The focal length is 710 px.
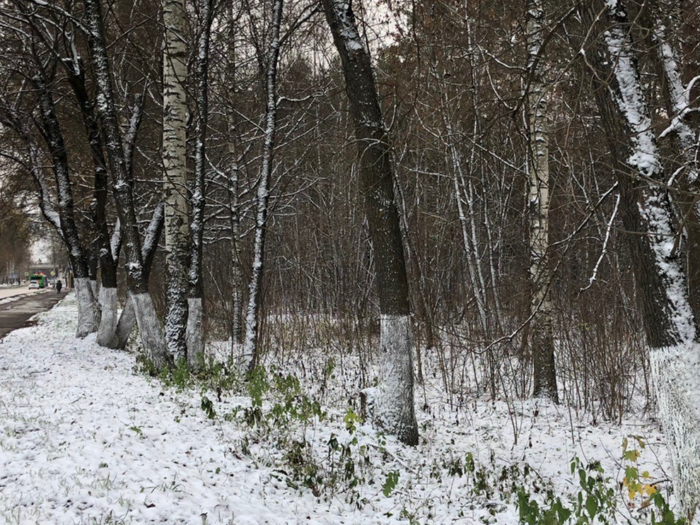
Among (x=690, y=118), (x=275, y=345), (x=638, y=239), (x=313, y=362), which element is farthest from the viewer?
(x=275, y=345)

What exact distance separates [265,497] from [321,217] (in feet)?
39.4

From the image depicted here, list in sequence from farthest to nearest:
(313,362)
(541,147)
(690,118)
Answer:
(313,362) → (541,147) → (690,118)

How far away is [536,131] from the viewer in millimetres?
9556

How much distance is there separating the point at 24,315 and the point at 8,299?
2302 cm

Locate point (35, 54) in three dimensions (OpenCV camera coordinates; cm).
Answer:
(-605, -403, 1529)

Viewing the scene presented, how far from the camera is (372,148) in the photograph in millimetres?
7685

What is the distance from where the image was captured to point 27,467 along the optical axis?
630 centimetres

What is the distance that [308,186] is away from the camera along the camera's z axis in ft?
49.7

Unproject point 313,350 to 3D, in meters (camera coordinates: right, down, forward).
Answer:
(-0.66, 1.76, 14.21)

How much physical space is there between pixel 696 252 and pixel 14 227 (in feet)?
78.0

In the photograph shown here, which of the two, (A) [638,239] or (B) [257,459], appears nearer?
(A) [638,239]

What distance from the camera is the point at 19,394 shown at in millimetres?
10127

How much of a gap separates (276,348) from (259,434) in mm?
6937

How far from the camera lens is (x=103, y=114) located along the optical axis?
1304 cm

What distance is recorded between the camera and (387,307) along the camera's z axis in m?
7.65

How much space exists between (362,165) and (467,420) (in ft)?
11.9

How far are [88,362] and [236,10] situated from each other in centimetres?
779

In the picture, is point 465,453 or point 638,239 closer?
point 638,239

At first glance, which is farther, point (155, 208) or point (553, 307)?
point (155, 208)

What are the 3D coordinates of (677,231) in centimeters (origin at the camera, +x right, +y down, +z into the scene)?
(262, -25, 544)

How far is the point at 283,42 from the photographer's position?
37.5 ft

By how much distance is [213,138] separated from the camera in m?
19.1
